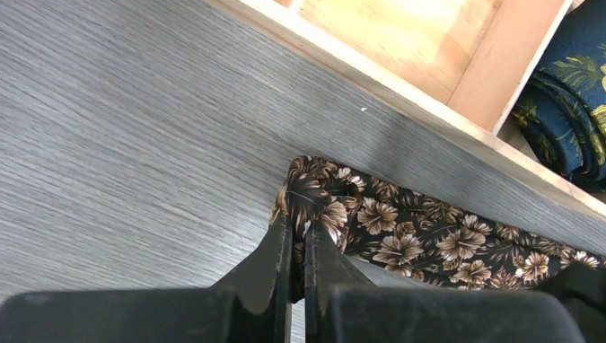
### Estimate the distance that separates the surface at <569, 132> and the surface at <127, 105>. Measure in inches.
Just about 8.6 in.

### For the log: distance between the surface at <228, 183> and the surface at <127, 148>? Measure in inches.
Close to 2.1 in.

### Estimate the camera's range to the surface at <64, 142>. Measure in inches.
Its depth is about 7.4 in.

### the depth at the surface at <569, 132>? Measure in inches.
Estimated at 7.4 in.

